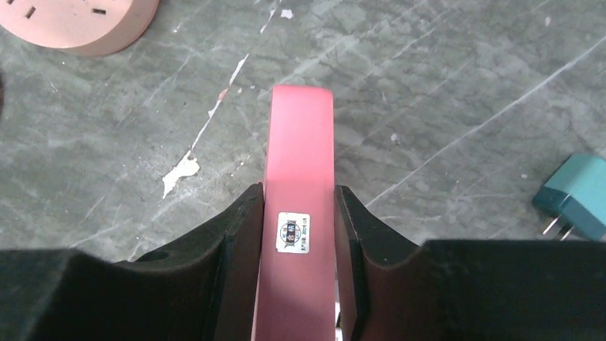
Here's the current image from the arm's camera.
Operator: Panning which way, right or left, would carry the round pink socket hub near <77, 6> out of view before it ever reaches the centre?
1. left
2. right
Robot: 2. right
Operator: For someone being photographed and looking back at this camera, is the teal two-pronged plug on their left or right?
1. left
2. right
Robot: 1. left
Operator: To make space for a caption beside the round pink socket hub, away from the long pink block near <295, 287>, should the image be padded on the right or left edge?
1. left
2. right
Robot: 1. left
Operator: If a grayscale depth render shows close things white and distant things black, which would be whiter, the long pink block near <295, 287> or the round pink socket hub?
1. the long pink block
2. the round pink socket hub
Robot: 1. the long pink block
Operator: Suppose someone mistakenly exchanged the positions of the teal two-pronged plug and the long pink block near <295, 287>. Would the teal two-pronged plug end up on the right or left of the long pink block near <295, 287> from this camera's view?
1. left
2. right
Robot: 1. left
